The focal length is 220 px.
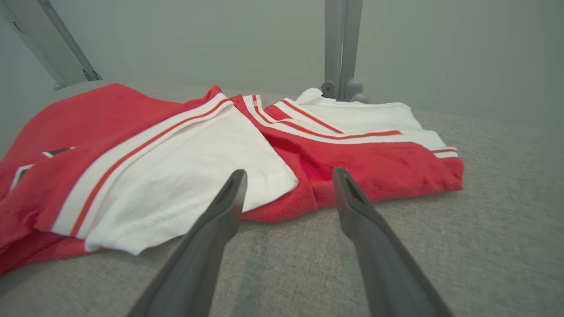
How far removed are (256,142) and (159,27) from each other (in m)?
0.674

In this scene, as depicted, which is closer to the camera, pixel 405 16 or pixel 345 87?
pixel 405 16

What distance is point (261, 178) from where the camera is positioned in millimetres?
143

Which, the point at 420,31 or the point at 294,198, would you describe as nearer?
the point at 294,198

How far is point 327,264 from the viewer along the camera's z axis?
4.72 inches

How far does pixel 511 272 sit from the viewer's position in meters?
0.108

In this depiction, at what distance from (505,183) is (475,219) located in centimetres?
4.8

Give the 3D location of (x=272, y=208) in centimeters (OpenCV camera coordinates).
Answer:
(-0.5, 3.1, 13.3)

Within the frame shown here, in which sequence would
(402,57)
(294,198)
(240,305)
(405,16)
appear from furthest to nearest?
(402,57) > (405,16) > (294,198) > (240,305)

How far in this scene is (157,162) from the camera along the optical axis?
0.484ft

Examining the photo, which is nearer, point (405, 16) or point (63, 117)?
point (63, 117)

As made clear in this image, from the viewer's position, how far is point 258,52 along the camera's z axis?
0.566m

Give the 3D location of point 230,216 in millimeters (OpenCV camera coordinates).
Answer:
(-19, 22, 84)

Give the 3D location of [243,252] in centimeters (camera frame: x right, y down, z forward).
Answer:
(-2.2, 5.6, 12.8)

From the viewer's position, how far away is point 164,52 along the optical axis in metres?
0.680

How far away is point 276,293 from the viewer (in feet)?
0.368

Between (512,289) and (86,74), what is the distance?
1294 millimetres

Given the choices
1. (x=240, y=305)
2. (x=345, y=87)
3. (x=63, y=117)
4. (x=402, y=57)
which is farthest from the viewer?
(x=345, y=87)

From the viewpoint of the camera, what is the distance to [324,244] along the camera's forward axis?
129 millimetres

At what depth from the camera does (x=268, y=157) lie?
0.518 feet

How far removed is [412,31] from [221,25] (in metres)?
0.441

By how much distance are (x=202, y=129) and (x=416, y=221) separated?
0.170 m

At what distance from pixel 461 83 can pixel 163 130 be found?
561 mm
